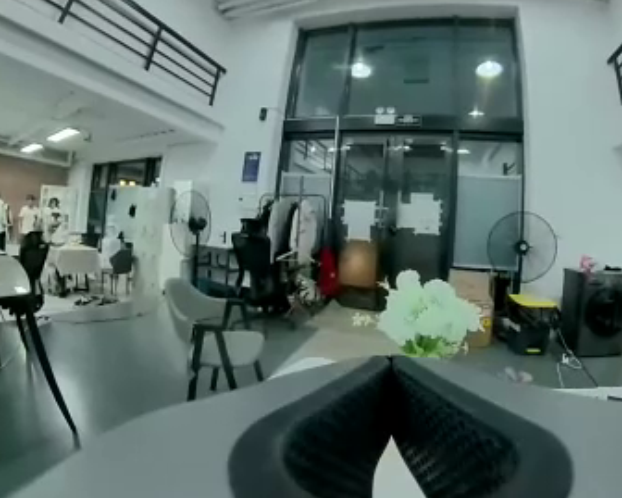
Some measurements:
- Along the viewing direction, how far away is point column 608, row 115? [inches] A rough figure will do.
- Its depth is about 88 inches.
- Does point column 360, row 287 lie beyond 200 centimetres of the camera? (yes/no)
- Yes.
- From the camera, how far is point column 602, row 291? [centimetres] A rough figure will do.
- Maybe 194 centimetres.
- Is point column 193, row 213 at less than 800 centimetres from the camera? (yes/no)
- Yes.
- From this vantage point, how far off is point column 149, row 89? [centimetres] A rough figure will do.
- I'd estimate 348 centimetres.
